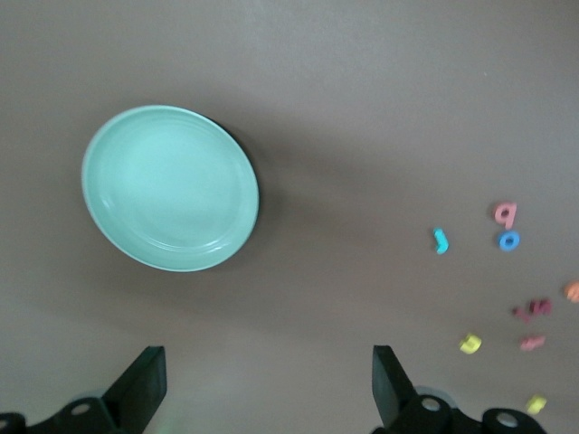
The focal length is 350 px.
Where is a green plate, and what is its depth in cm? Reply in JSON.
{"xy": [169, 184], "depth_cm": 41.3}
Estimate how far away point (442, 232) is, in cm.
44.2
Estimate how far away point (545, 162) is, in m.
0.408
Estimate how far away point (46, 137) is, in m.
0.396
